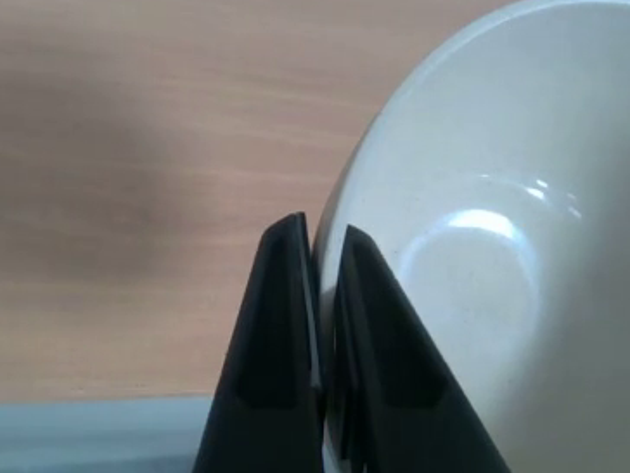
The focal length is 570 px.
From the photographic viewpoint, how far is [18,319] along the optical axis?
1.003ft

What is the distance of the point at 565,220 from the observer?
189 millimetres

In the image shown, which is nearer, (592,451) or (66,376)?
(592,451)

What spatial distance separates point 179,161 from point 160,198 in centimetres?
3.0

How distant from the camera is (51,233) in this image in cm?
33.4

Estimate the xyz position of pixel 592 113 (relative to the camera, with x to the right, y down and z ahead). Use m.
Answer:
(0.079, -0.035, 0.169)

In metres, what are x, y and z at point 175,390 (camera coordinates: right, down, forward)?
(-0.082, 0.090, 0.322)

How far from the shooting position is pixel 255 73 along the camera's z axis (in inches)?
16.95

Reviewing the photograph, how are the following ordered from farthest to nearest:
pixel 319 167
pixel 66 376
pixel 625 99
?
pixel 319 167
pixel 66 376
pixel 625 99

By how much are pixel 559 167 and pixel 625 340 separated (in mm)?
60

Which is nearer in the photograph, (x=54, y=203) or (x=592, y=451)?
(x=592, y=451)

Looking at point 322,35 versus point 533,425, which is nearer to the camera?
point 533,425

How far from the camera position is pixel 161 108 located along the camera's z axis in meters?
0.389

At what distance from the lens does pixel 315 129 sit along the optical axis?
0.428 metres

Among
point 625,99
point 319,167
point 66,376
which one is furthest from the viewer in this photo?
point 319,167

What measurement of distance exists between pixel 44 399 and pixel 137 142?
17.4 centimetres

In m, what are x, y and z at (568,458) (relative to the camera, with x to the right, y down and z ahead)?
(0.078, 0.068, 0.175)

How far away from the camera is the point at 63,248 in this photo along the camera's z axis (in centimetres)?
33.3

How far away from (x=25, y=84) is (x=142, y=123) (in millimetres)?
78

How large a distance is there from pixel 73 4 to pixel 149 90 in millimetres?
83

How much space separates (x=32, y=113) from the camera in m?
0.352

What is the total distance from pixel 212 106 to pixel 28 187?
13.7cm

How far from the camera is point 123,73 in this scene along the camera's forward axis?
15.26 inches
